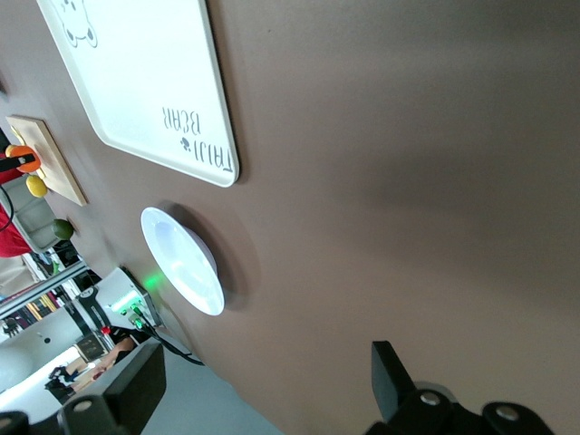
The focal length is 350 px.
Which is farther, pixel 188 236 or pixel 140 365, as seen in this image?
pixel 188 236

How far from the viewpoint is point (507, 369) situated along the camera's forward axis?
0.29 meters

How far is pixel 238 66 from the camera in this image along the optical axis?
12.91 inches

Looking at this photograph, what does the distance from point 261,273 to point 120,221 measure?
0.52 metres

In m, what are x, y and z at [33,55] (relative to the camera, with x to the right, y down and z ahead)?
(-0.508, -0.320, 0.682)

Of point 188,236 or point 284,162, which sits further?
point 188,236

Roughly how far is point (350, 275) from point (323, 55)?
0.22 metres

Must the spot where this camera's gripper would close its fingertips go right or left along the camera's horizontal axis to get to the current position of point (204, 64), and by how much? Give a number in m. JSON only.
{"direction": "left", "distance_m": 0.078}

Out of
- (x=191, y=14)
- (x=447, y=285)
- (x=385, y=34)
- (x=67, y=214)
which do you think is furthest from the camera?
(x=67, y=214)

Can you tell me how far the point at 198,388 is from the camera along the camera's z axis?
3.321 feet

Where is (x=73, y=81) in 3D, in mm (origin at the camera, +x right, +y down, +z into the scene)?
(-356, -225, 566)

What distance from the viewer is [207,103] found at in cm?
38.2

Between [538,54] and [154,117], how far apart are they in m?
0.43

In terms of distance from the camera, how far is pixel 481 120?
21.4cm

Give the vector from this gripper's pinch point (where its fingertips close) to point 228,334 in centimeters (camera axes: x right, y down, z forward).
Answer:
(-12.1, 18.1, 56.3)

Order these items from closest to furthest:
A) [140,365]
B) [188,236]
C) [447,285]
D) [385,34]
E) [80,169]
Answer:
1. [140,365]
2. [385,34]
3. [447,285]
4. [188,236]
5. [80,169]

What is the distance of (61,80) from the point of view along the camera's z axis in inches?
25.43

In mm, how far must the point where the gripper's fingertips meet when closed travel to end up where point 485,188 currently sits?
175

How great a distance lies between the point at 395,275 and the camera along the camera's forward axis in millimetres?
327

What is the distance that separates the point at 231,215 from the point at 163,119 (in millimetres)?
154

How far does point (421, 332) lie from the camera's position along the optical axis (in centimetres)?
34.1

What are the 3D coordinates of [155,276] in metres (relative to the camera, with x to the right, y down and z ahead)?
(-0.346, 0.147, 0.885)

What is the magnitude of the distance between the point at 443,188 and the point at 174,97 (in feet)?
1.07

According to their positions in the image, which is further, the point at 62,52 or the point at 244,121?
the point at 62,52

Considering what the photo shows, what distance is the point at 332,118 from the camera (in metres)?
0.29

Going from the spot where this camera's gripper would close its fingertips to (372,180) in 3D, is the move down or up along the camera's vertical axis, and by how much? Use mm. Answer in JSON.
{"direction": "up", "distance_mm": 91}

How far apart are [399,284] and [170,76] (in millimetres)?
337
